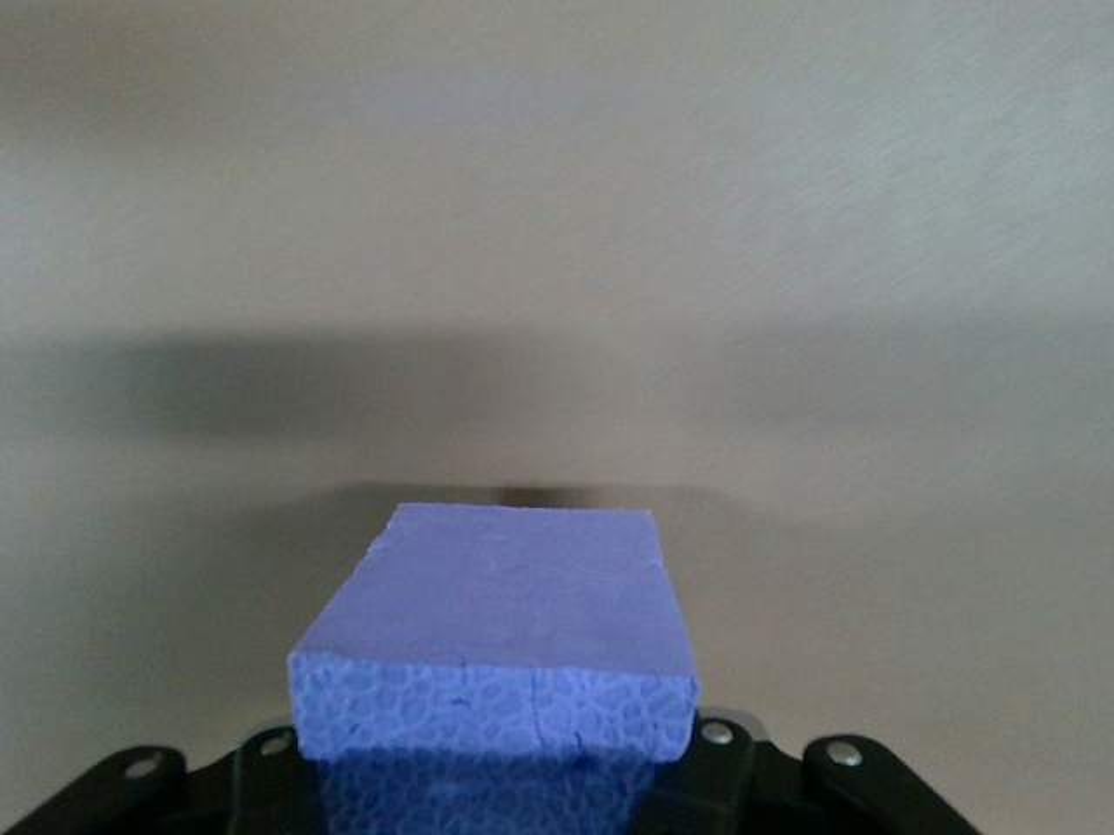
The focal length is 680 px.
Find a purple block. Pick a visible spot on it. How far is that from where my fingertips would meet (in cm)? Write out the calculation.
Where the fingertips would meet: at (517, 665), depth ≈ 16.4 cm
Purple block: at (489, 630), depth ≈ 10.4 cm
Ahead = object depth - fingertip depth = 10.4 - 16.4 = -6.0 cm
Right of the fingertips ≈ 0.0 cm
Down from the fingertips ≈ -2.7 cm
Total distance = √(ahead² + right² + down²) = √((-6.0)² + 0.0² + (-2.7)²) = 6.6 cm
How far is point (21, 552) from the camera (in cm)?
20.8
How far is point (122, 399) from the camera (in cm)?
19.4
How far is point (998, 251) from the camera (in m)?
0.175
